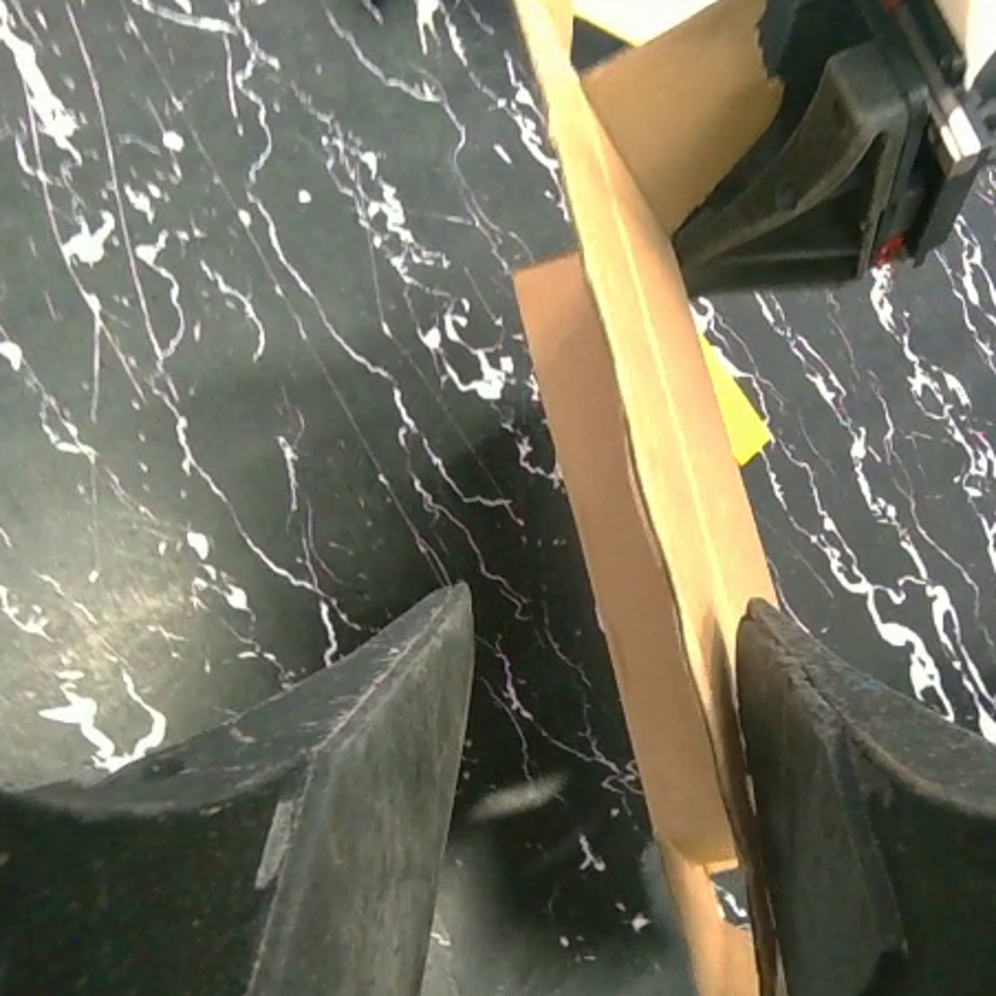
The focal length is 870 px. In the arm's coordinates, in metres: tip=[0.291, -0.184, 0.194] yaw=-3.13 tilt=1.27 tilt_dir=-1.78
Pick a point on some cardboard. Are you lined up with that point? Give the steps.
Cardboard: at (648, 133)
Spot straight below the gripper: (301, 704)
Error right in the picture ≈ 0.026 m
Error up in the picture ≈ 0.131 m
Picture right, in the arm's axes = (cos(yaw), sin(yaw)) = (cos(-3.13), sin(-3.13)) = (-1.000, -0.012)
Picture up, in the arm's axes = (-sin(yaw), cos(yaw)) = (0.012, -1.000)
Move = error right × picture right + error up × picture up = 0.026 × (-1.000, -0.012) + 0.131 × (0.012, -1.000) = (-0.024, -0.131) m
Goal = tip + move = (0.291, -0.184) + (-0.024, -0.131) = (0.267, -0.315) m
Length of the move = √((-0.024)² + (-0.131)²) = 0.133 m
Lined up (within 0.02 m)? 0.133 ≥ 0.02, so no
